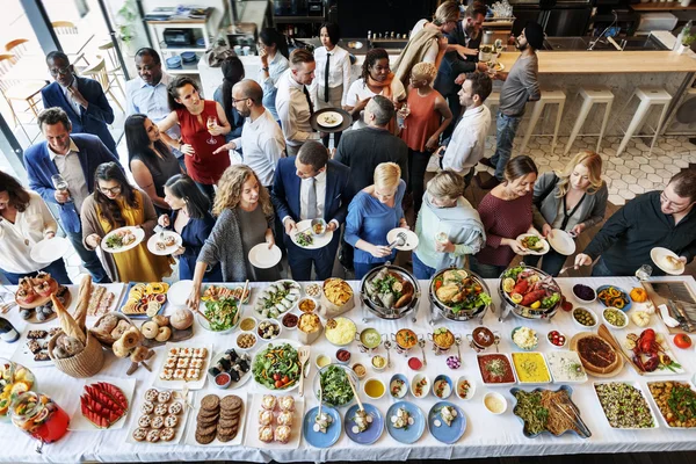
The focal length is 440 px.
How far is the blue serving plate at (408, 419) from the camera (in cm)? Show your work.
Endpoints: (405, 401), (405, 444)
Real size ≈ 23.3 cm
Size in pixels = 444 − 401 = 43 px
Distance from the camera = focal length × real size ÷ size in pixels = 440 × 23.3 ÷ 43 = 238.4 cm
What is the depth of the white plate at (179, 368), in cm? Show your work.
Endpoints: (156, 371), (207, 371)
Real size ≈ 29.4 cm
Size in pixels = 207 − 156 = 51 px
Distance from the camera = focal length × real size ÷ size in pixels = 440 × 29.4 ÷ 51 = 253.6 cm
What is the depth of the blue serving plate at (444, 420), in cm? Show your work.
Endpoints: (447, 401), (447, 444)
Real size ≈ 23.0 cm
Size in pixels = 444 − 401 = 43 px
Distance from the camera = focal length × real size ÷ size in pixels = 440 × 23.0 ÷ 43 = 235.3 cm
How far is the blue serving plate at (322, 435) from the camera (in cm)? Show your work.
Endpoints: (323, 405), (323, 448)
Real size ≈ 23.0 cm
Size in pixels = 448 − 405 = 43 px
Distance from the camera = focal length × real size ÷ size in pixels = 440 × 23.0 ÷ 43 = 235.3 cm
